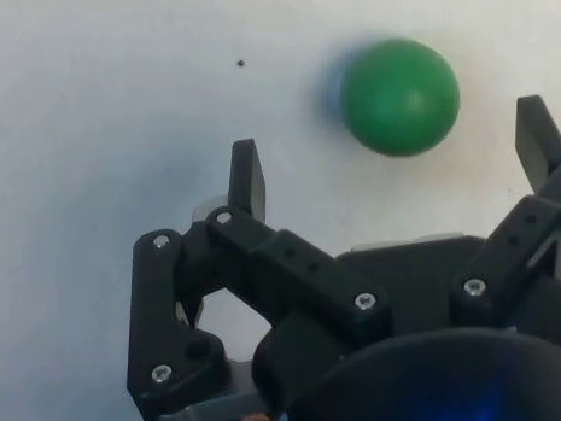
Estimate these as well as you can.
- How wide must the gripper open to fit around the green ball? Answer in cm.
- It measures about 4.3 cm.
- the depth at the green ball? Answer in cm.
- Looks like 25.7 cm.
